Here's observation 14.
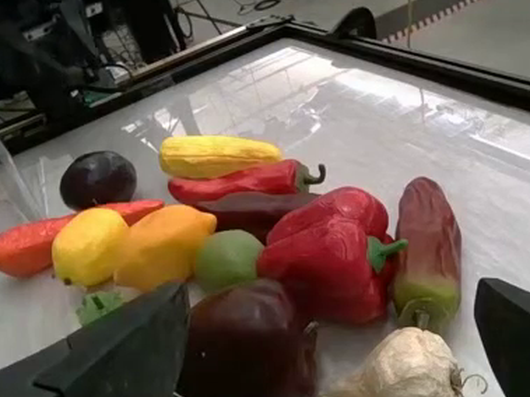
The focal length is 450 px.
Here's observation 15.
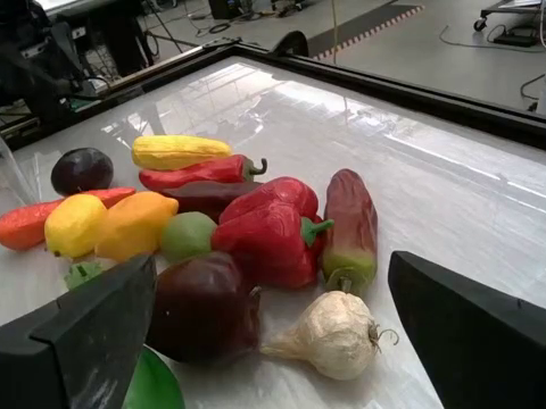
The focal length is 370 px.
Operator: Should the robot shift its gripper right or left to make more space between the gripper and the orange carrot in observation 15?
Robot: right
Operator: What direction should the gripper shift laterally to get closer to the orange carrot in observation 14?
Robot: left
